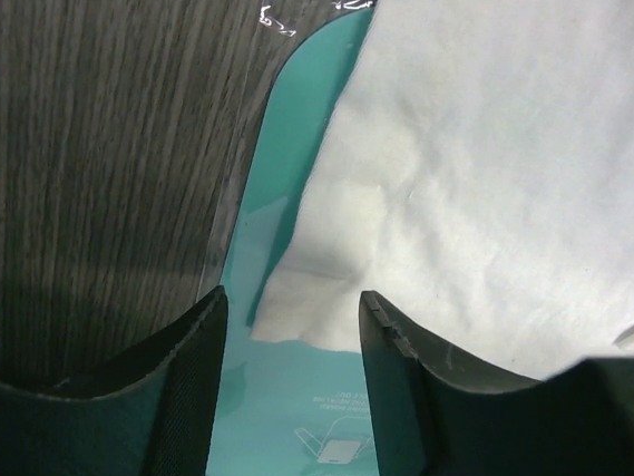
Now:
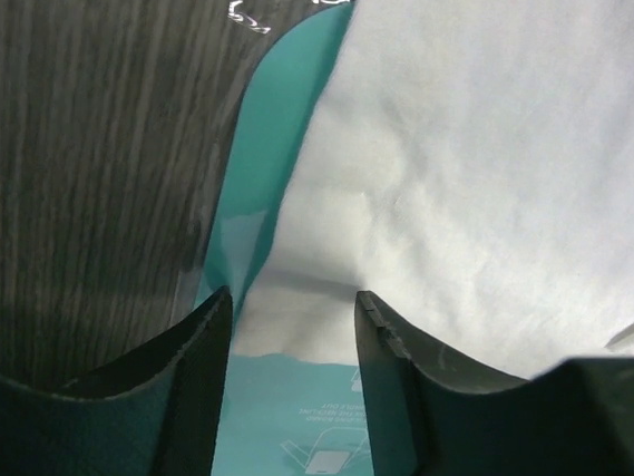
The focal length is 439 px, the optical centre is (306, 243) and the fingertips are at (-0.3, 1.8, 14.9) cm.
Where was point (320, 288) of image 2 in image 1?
[337, 277]
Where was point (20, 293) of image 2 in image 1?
[57, 276]
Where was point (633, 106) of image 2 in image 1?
out of view
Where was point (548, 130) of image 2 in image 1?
[556, 129]
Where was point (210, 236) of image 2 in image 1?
[234, 225]
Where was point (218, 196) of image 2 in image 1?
[244, 187]
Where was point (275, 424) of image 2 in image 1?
[290, 410]
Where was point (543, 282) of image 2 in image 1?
[551, 276]
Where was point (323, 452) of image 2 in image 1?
[336, 441]
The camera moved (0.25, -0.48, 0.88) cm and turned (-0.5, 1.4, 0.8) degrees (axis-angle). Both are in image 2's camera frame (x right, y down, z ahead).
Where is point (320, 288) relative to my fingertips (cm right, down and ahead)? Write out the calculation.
In image 1: (337, 277)
Lens distortion: small
Corrected for the turn = (337, 277) rotated by (0.5, -1.4, -0.8) degrees = (327, 273)
Disparity in y = 273 - 288 = -15 px
Pixels from centre = 273 - 243 = 30 px
Depth = (focal length * move down - pixels from centre * move ahead) / disparity = (439 * (-0.48) - 30 * 0.88) / (-15) = (-210.72 - 26.4) / (-15) = -237.12 / (-15) = 15.8 cm
Right of the camera = (x - centre x) * depth / focal length = (320 - 306) * 15.8 / 439 = 0.5 cm
Down from the camera = (y - centre y) * depth / focal length = (288 - 243) * 15.8 / 439 = 1.6 cm
From the fingertips = (right, down, depth) - fingertips = (0.5, 1.6, 15.8) - (-0.3, 1.8, 14.9) = (0.8, -0.2, 0.9) cm
Is that point where the fingertips would close? maybe
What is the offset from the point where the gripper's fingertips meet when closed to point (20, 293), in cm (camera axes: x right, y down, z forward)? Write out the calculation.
In image 1: (57, 276)
Lens distortion: small
Corrected for the turn = (57, 276) rotated by (0.5, -1.4, -0.8) degrees = (43, 276)
Disparity in x = 43 - 20 = 23 px
Pixels from centre = 43 - 306 = -263 px
Depth = (focal length * move right - pixels from centre * move ahead) / disparity = (439 * 0.25 - (-263) * 0.88) / 23 = (109.75 - (-231.44)) / 23 = 341.19 / 23 = 14.8 cm
Right of the camera ~ -9.8 cm
Down from the camera ~ 1.7 cm
From the fingertips = (right, down, depth) - fingertips = (-9.8, 1.7, 14.8) - (-0.3, 1.8, 14.9) = (-9.5, -0.1, -0.1) cm
Is that point where the fingertips would close? no
